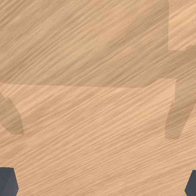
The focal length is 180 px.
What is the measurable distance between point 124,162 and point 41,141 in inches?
2.88

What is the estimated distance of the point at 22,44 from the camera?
0.107 meters

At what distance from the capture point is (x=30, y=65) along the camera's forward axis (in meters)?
0.113

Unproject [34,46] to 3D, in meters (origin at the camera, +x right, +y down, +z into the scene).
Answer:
(-0.038, -0.031, 0.108)

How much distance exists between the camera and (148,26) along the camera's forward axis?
0.342 feet

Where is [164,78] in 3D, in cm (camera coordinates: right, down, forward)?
(4.3, -1.3, 12.0)

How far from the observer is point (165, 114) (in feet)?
0.440

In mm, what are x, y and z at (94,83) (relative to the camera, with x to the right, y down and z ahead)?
(-2, -10, 121)

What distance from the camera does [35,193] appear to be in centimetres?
17.7

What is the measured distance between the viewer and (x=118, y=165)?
0.159 m

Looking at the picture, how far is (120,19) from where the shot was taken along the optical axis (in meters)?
0.102

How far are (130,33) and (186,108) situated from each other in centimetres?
6.7

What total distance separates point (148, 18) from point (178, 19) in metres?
0.017

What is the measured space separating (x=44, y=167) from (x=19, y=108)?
6.3 cm

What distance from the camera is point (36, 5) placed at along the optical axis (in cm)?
9.7

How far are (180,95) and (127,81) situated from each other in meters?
0.039

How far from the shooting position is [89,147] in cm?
14.8
